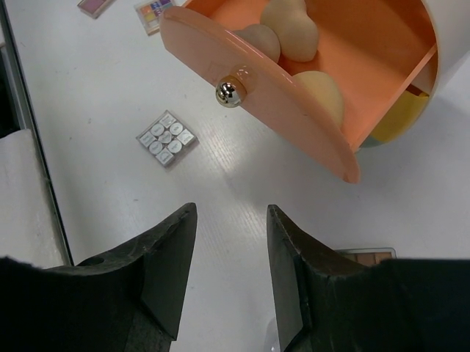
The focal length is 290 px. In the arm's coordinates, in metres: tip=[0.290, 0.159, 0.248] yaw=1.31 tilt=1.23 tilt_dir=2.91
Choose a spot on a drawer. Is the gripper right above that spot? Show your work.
Drawer: at (379, 47)
Going straight down, the gripper lands at: (254, 252)
Offset right in the image ≈ 0.113 m
Offset up in the image ≈ 0.145 m
Image right, in the arm's axes = (cos(yaw), sin(yaw)) = (cos(1.31), sin(1.31)) = (0.258, 0.966)
Image up, in the arm's axes = (-sin(yaw), cos(yaw)) = (-0.966, 0.258)
Move = offset right × image right + offset up × image up = 0.113 × (0.258, 0.966) + 0.145 × (-0.966, 0.258) = (-0.111, 0.147) m
New position = tip + move = (0.290, 0.159) + (-0.111, 0.147) = (0.179, 0.306) m
Length of the move = √((-0.111)² + 0.147²) = 0.184 m
Lined up (within 0.02 m)? 0.184 ≥ 0.02, so no
